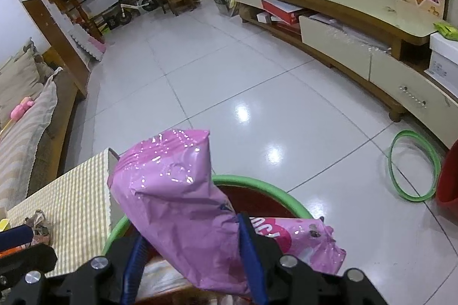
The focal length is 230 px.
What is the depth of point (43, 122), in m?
1.095
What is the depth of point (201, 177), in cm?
9.3
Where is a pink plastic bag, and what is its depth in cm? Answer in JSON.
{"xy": [173, 194], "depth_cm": 9.2}
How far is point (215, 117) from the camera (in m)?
1.084
